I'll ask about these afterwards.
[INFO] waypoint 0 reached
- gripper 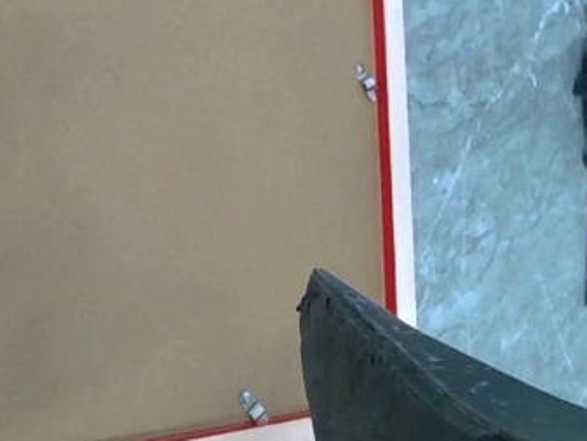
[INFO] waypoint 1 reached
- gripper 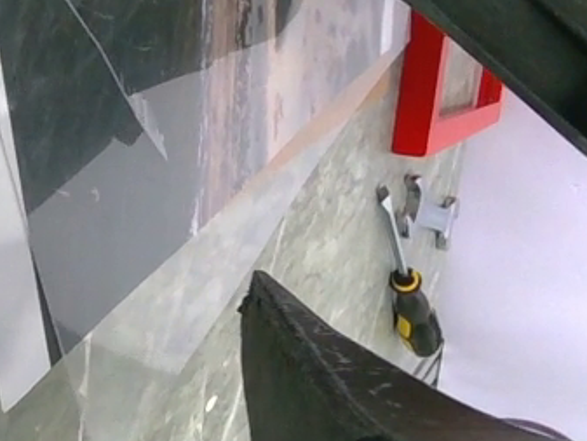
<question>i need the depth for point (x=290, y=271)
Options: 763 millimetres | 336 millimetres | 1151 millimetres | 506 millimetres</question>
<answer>336 millimetres</answer>
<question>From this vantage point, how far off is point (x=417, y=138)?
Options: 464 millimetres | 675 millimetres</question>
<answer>464 millimetres</answer>
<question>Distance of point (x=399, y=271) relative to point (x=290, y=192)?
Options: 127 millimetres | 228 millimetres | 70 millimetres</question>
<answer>228 millimetres</answer>
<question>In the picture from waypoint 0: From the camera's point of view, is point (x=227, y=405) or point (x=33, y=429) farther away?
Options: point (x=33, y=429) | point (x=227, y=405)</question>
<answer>point (x=227, y=405)</answer>
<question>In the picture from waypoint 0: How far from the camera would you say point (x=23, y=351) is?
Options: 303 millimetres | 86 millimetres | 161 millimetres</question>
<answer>303 millimetres</answer>
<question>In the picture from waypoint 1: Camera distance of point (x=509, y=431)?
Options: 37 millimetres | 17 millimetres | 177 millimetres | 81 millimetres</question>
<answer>81 millimetres</answer>
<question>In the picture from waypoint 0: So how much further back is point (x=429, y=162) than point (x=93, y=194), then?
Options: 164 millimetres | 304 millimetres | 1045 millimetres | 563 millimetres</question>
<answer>164 millimetres</answer>
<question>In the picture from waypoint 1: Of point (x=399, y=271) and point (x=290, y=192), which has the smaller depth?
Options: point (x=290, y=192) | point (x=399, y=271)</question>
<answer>point (x=290, y=192)</answer>
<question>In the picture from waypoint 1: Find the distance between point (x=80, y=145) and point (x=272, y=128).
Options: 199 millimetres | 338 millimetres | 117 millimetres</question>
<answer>117 millimetres</answer>
